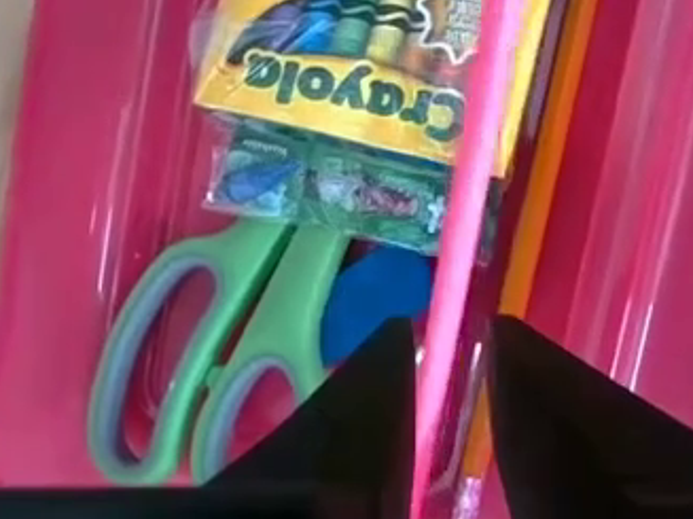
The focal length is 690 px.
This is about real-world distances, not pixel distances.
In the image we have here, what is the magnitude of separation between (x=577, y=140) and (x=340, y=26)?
66mm

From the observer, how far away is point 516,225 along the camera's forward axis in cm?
17.2

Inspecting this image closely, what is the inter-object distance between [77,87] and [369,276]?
98mm

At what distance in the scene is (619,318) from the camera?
173mm

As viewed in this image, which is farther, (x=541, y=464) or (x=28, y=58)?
(x=28, y=58)

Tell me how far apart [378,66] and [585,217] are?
2.64 inches

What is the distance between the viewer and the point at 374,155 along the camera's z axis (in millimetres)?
155

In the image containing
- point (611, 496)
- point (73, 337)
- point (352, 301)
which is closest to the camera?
point (611, 496)

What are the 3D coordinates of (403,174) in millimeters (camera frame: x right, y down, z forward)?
(14, -21, 164)

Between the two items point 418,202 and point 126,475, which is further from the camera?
point 126,475

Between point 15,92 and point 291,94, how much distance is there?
10.3 cm

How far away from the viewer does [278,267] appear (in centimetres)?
18.2

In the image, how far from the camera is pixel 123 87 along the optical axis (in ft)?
0.642

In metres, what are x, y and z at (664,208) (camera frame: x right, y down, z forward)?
(0.080, -0.013, 0.167)

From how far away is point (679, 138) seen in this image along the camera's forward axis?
16.4 centimetres

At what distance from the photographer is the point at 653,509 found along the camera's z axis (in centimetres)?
5.4

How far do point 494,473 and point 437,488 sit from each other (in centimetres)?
1.6

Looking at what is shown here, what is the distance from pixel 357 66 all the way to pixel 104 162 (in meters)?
0.089

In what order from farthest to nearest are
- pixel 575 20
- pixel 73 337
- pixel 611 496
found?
pixel 73 337 > pixel 575 20 > pixel 611 496

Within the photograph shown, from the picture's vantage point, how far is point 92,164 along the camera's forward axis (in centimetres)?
19.8

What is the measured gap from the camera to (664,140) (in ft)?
0.542

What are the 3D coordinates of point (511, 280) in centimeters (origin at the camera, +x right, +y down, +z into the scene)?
(4.2, 0.5, 17.2)
